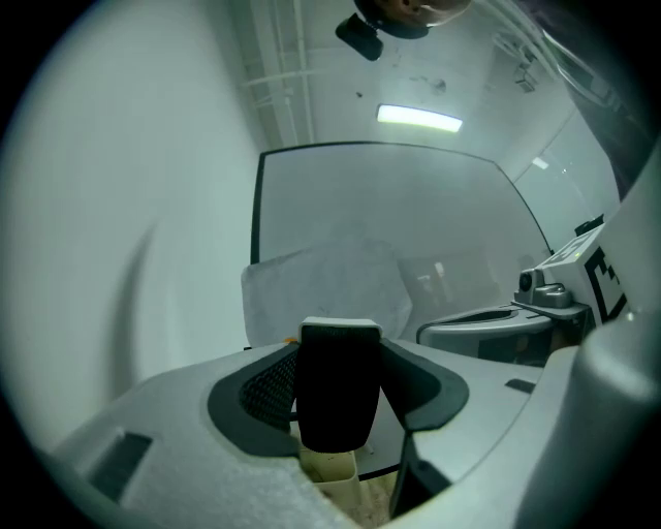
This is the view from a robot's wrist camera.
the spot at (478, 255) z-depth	31.1 cm.
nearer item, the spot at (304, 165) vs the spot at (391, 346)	The spot at (391, 346).
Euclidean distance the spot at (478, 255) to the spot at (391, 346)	41.3 cm.
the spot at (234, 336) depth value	62.7 cm.
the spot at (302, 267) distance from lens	28.1 cm.
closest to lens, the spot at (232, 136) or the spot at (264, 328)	The spot at (264, 328).
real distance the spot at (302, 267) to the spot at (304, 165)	31.4 cm.
